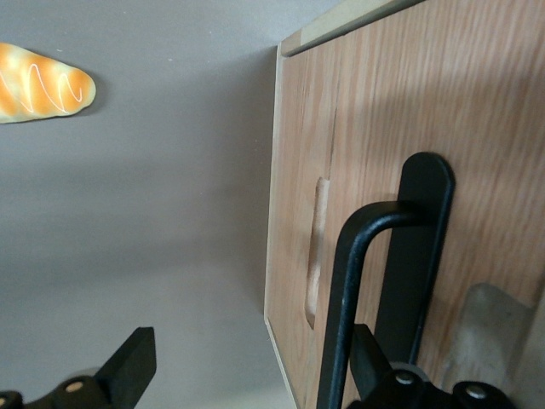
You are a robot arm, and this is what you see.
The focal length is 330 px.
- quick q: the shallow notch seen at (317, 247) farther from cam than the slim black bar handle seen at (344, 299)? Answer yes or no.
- Yes.
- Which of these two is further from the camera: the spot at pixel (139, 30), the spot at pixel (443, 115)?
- The spot at pixel (139, 30).
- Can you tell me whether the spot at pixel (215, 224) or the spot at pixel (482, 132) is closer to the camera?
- The spot at pixel (482, 132).
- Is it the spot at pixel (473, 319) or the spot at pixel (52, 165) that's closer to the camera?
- The spot at pixel (473, 319).
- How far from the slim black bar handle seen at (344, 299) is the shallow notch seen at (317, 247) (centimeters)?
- 12.0 centimetres.
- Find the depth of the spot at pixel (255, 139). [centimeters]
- 36.9 centimetres.
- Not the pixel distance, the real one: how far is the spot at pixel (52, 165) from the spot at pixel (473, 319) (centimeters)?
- 37.1 centimetres.
